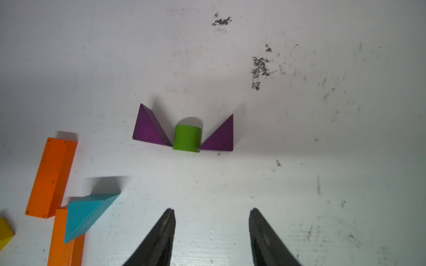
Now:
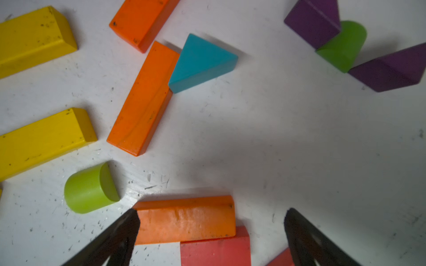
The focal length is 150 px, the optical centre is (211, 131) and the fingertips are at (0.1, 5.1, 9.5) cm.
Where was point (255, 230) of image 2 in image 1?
out of view
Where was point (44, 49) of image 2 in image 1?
out of view
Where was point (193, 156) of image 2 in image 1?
out of view
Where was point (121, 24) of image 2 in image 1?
[31, 210]
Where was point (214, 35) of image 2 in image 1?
[100, 175]
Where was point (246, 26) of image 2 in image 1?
[120, 157]
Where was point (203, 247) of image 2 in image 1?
out of view
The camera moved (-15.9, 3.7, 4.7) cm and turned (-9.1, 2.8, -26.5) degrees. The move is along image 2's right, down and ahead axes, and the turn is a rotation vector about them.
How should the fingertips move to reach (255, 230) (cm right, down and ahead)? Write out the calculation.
In image 1: out of view, so can't triangulate
Depth by eye ≈ 14.5 cm
Right of the camera ≈ 4.3 cm
Down from the camera ≈ 8.9 cm
Offset = (right, down, depth) - fingertips = (4.3, 8.9, 14.5) - (0.1, 5.1, 9.5) = (4.2, 3.8, 5.0) cm
Would the fingertips close on that exact spot? no
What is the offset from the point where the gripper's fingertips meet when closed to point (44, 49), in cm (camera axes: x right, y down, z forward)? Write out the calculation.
In image 1: out of view, so can't triangulate
Depth by eye ≈ 12.1 cm
Right of the camera ≈ -13.6 cm
Down from the camera ≈ -6.2 cm
Offset = (right, down, depth) - fingertips = (-13.6, -6.2, 12.1) - (0.1, 5.1, 9.5) = (-13.7, -11.3, 2.6) cm
Would the fingertips close on that exact spot? no
